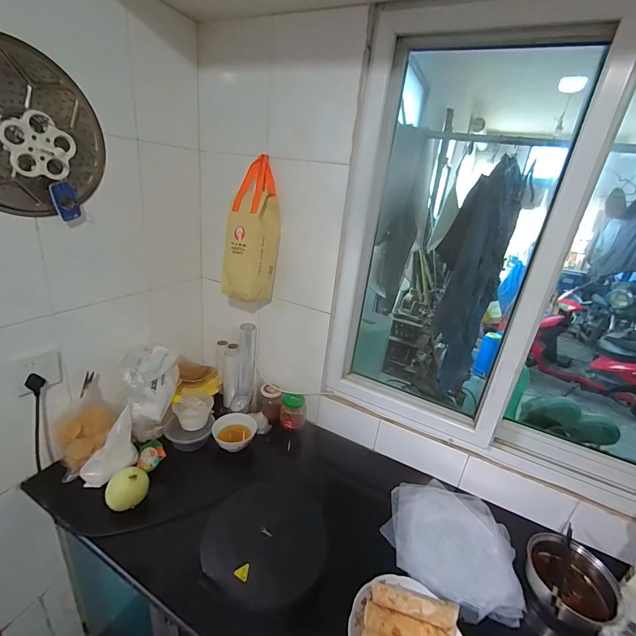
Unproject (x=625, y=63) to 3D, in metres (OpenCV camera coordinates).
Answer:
(0.550, -0.455, 0.572)

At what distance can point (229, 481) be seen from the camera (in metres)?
1.029

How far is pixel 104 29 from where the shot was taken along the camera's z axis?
72.8cm

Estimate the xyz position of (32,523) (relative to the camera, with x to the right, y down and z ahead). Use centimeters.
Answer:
(-78.5, 56.4, 92.2)

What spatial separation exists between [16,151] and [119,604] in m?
1.560

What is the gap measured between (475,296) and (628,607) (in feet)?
3.587

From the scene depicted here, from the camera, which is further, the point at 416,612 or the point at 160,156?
the point at 160,156

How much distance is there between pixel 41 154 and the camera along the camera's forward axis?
0.656 meters

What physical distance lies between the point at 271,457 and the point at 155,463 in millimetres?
352

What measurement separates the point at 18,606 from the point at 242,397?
2.681 feet

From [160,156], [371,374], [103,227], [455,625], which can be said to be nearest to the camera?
[455,625]

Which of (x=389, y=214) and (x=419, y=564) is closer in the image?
(x=419, y=564)

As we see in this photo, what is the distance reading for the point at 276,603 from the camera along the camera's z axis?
60.4 cm

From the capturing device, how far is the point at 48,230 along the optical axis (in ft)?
2.439

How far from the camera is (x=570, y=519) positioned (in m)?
0.823

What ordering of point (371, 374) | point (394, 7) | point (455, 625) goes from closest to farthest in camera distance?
point (455, 625)
point (394, 7)
point (371, 374)

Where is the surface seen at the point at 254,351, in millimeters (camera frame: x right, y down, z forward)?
(-222, 116, 1149)

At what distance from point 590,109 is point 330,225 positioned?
682mm

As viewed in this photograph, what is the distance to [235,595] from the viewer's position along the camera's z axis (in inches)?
23.82

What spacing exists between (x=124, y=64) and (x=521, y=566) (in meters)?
1.495

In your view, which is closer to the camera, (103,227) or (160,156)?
(103,227)

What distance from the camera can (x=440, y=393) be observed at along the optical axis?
1.127 meters

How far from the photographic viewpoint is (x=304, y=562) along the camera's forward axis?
66.1 cm
